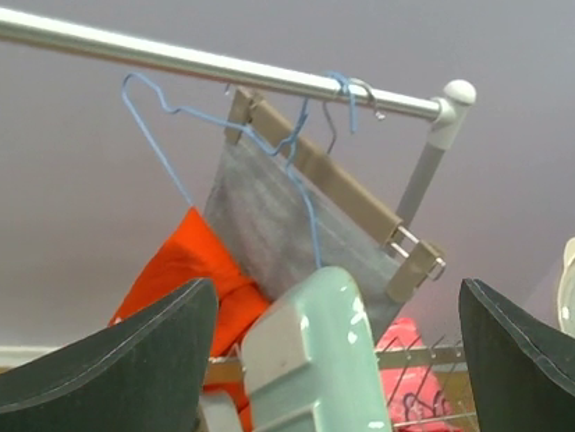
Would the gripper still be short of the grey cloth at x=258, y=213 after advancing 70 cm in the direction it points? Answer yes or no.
No.
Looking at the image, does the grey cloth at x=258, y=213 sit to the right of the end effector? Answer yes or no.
No.
